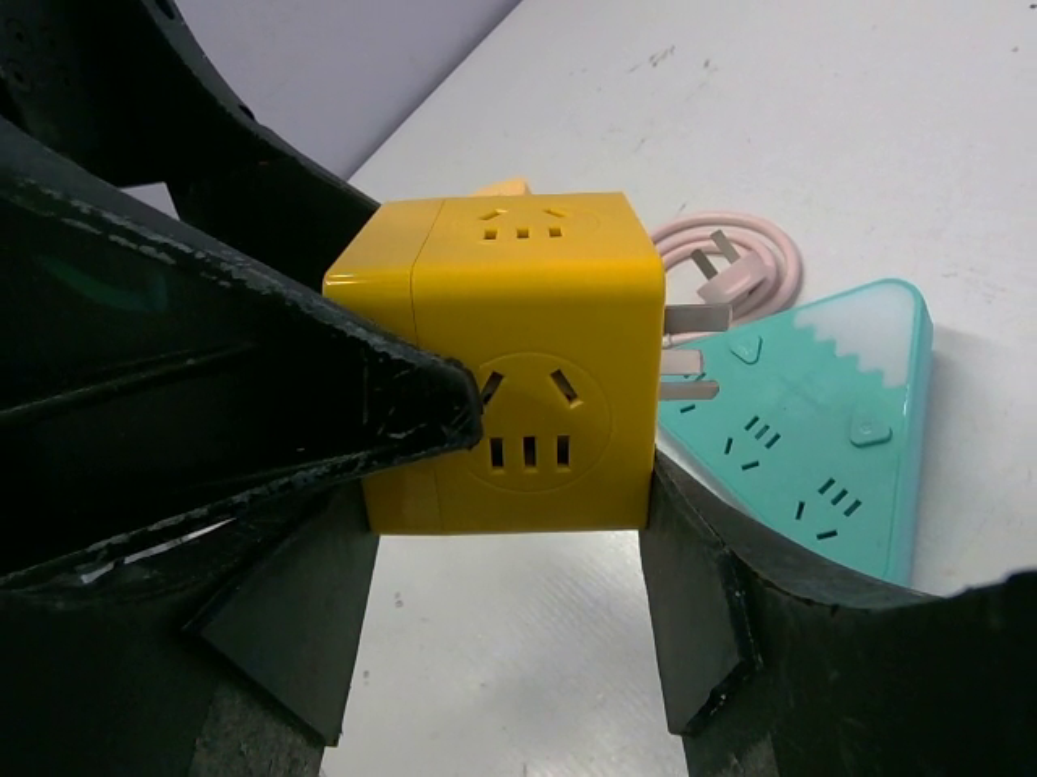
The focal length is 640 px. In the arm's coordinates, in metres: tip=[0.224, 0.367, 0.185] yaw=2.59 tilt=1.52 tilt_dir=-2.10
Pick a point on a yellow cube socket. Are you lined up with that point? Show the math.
Yellow cube socket: pixel (535, 290)
Spot straight below the gripper: (509, 464)
Error right in the picture ≈ 0.030 m
Error up in the picture ≈ 0.001 m
Picture right, in the arm's axes = (cos(yaw), sin(yaw)) = (cos(2.59), sin(2.59)) = (-0.852, 0.524)
Picture up, in the arm's axes = (-sin(yaw), cos(yaw)) = (-0.524, -0.852)
Move = error right × picture right + error up × picture up = 0.030 × (-0.852, 0.524) + 0.001 × (-0.524, -0.852) = (-0.026, 0.015) m
Target = tip + move = (0.224, 0.367) + (-0.026, 0.015) = (0.198, 0.382) m
Distance to move = √((-0.026)² + 0.015²) = 0.030 m
Lined up (within 0.02 m)? 0.030 ≥ 0.02, so no
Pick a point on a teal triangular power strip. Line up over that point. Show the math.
Teal triangular power strip: pixel (807, 437)
Spot straight below the gripper: (509, 464)
Error right in the picture ≈ 0.065 m
Error up in the picture ≈ 0.066 m
Picture right, in the arm's axes = (cos(yaw), sin(yaw)) = (cos(2.59), sin(2.59)) = (-0.852, 0.524)
Picture up, in the arm's axes = (-sin(yaw), cos(yaw)) = (-0.524, -0.852)
Move = error right × picture right + error up × picture up = 0.065 × (-0.852, 0.524) + 0.066 × (-0.524, -0.852) = (-0.090, -0.022) m
Target = tip + move = (0.224, 0.367) + (-0.090, -0.022) = (0.134, 0.345) m
Distance to move = √((-0.090)² + (-0.022)²) = 0.093 m
Lined up to begin with (within 0.02 m)? 0.093 ≥ 0.02, so no
